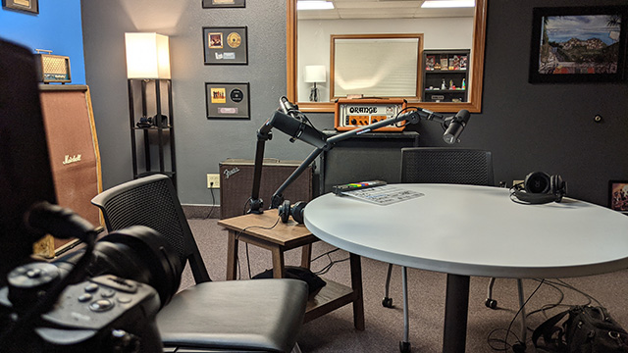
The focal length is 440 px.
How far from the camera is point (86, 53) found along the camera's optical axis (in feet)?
12.0

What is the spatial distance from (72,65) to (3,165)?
3.70 m

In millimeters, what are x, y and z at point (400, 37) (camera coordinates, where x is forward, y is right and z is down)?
(3861, 767, -1226)

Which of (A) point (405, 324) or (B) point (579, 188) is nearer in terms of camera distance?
(A) point (405, 324)

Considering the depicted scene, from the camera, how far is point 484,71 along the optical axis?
3357 mm

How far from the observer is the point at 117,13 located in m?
3.61

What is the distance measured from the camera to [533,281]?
252 centimetres

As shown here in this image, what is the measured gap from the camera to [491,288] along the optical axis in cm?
217

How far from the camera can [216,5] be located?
11.5 ft

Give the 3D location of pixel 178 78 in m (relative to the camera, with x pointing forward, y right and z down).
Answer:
(3.66, -1.14, -0.82)

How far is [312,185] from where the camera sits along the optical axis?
11.1 ft

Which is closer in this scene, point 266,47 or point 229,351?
point 229,351

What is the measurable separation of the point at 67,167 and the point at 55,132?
0.74 feet

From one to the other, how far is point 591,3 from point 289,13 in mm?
2235

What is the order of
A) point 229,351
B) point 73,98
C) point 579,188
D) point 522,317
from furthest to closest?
1. point 579,188
2. point 73,98
3. point 522,317
4. point 229,351

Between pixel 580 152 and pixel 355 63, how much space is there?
6.53 ft

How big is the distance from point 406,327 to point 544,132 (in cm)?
233

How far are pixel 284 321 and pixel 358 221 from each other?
39 centimetres

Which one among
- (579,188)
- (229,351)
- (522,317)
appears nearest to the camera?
(229,351)

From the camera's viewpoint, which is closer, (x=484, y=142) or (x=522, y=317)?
(x=522, y=317)

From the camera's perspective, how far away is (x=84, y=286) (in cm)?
37

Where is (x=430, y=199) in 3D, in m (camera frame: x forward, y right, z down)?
(1.67, 0.44, 0.09)

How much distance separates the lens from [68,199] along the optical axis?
2711mm
